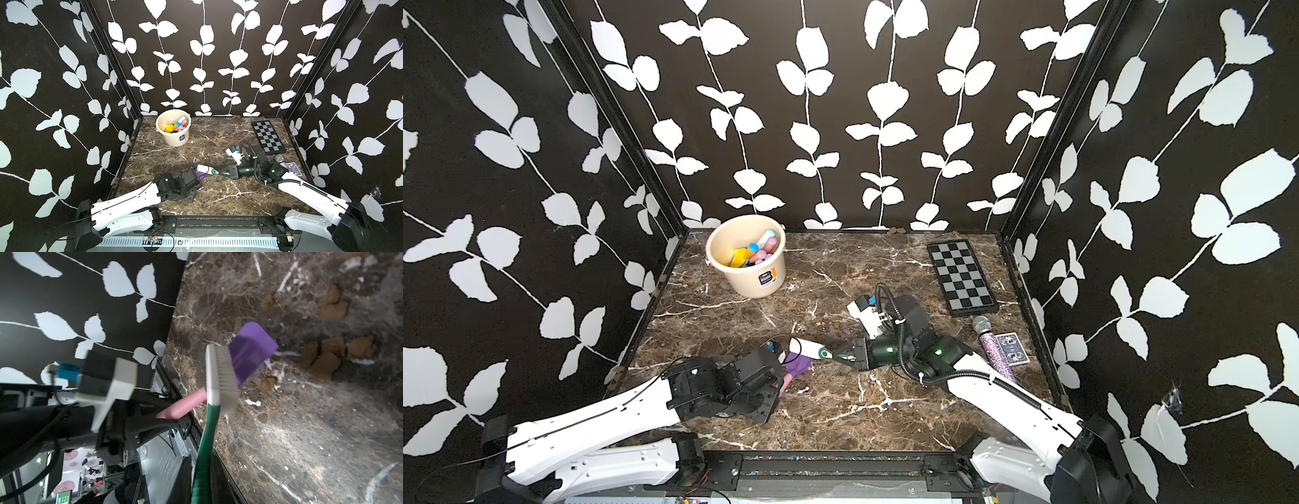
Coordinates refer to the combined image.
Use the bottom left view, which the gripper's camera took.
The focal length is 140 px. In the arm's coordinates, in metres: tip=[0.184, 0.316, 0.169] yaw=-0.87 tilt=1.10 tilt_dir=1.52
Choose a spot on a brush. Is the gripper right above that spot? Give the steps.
Brush: at (208, 424)
Where the gripper would land: (299, 438)
Gap right in the picture ≈ -0.003 m
Gap up in the picture ≈ 0.022 m
Picture right, in the arm's axes = (cos(yaw), sin(yaw)) = (cos(-0.87), sin(-0.87)) = (0.645, -0.764)
Picture up, in the arm's axes = (-sin(yaw), cos(yaw)) = (0.764, 0.645)
Move = gap right × picture right + gap up × picture up = -0.003 × (0.645, -0.764) + 0.022 × (0.764, 0.645) = (0.015, 0.016) m
Target = tip + move = (0.184, 0.316) + (0.015, 0.016) = (0.199, 0.332) m
Length of the move = √(0.015² + 0.016²) = 0.022 m
Lined up (within 0.02 m)? 0.022 ≥ 0.02, so no
